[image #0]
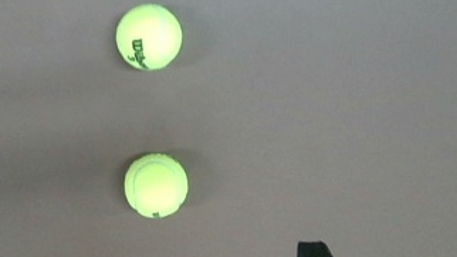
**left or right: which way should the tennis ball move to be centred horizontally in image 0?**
Right.

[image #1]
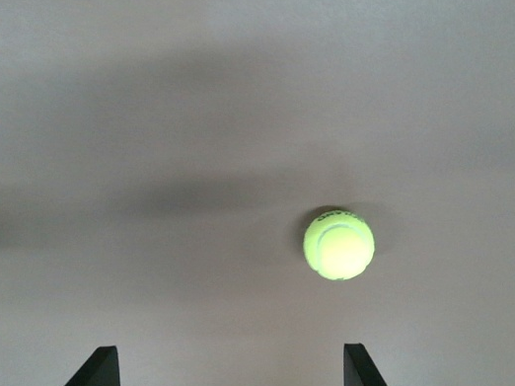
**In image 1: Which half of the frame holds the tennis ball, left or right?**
Right.

